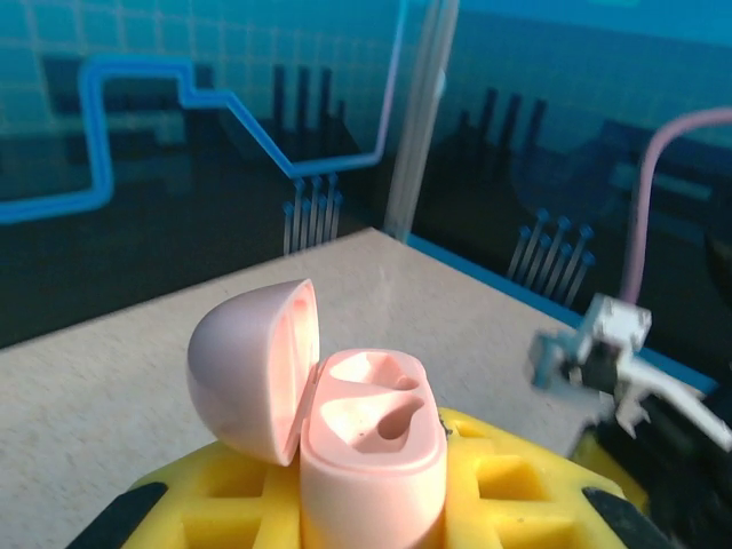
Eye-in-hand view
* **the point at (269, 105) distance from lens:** 601 millimetres
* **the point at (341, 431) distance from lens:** 66 millimetres
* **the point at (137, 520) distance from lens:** 55 millimetres
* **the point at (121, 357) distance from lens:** 490 millimetres
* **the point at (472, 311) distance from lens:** 687 millimetres
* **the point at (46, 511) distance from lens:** 338 millimetres
